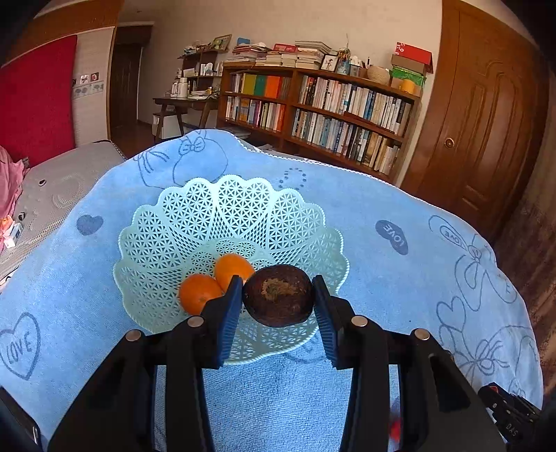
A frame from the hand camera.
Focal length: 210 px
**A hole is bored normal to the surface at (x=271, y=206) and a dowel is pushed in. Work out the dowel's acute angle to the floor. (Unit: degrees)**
35

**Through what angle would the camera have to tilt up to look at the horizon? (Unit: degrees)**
40

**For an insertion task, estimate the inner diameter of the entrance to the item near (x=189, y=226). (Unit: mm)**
206

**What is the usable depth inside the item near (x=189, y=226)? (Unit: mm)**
49

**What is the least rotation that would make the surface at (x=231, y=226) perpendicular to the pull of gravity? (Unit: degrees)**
34

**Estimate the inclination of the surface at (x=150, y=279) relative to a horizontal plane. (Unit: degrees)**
44

